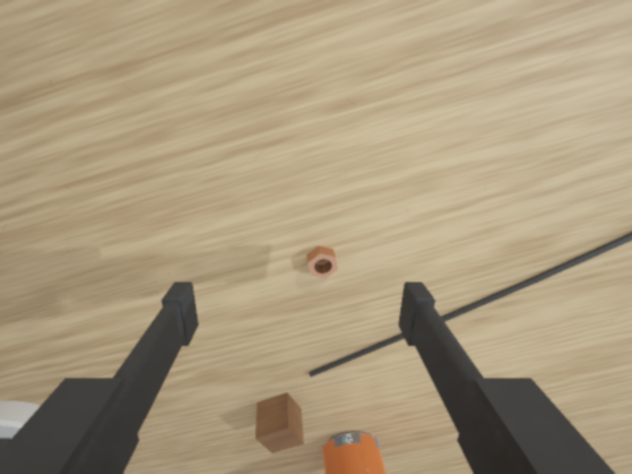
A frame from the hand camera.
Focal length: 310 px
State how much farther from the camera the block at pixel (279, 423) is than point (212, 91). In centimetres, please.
12.3cm
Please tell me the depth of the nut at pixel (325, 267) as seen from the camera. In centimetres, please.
22.1cm
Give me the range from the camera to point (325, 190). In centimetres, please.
19.4cm
